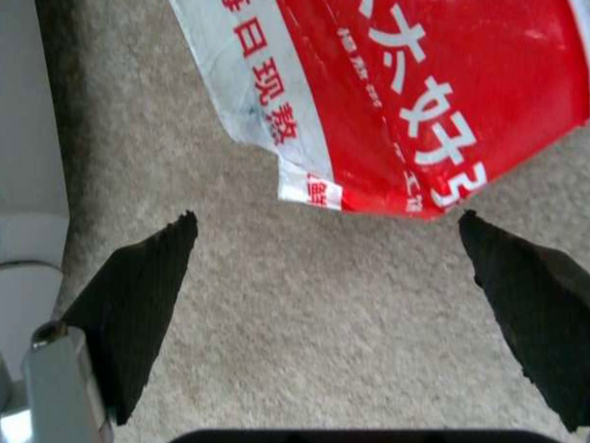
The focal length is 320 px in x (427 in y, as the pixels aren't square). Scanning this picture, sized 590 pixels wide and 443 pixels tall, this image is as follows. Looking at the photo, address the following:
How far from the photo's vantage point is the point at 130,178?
0.595ft

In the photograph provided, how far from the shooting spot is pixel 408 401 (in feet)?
0.545

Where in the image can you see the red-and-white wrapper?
[410, 101]

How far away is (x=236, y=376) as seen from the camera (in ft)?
0.666

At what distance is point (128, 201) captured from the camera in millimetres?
187

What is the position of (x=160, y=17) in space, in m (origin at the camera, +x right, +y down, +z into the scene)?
(-0.062, -0.071, 0.148)

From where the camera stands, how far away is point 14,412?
2.53 inches

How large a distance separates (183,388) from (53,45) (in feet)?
0.576

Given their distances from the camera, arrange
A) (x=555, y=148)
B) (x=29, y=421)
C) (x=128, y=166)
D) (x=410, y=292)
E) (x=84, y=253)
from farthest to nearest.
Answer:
(x=84, y=253) → (x=128, y=166) → (x=410, y=292) → (x=555, y=148) → (x=29, y=421)

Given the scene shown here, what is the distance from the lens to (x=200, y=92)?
6.02 inches

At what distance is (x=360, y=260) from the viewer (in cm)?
15.3

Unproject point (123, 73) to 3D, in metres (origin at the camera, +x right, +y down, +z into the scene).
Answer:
(-0.087, -0.057, 0.162)

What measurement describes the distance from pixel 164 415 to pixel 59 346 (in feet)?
0.672

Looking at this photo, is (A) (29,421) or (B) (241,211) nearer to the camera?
(A) (29,421)

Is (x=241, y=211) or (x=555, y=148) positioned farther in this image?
(x=241, y=211)

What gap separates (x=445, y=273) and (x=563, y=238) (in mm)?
44

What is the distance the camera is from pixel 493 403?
5.87 inches

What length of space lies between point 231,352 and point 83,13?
0.159 m
